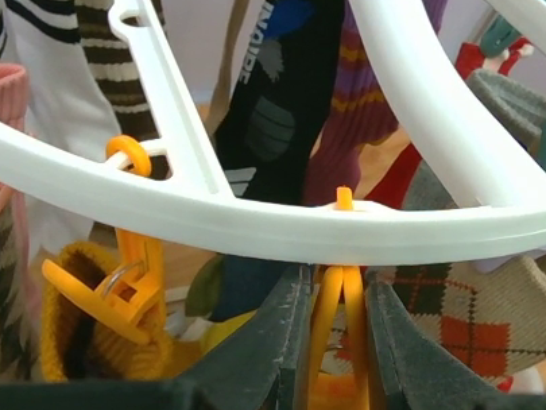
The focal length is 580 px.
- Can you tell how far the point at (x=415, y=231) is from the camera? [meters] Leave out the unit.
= 0.132
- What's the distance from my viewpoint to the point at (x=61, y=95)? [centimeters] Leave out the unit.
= 38.6
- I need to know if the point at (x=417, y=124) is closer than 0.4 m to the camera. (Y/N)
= Y
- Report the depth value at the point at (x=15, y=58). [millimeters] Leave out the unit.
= 369
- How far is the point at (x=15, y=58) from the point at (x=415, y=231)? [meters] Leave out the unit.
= 0.315
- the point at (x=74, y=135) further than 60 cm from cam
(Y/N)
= N
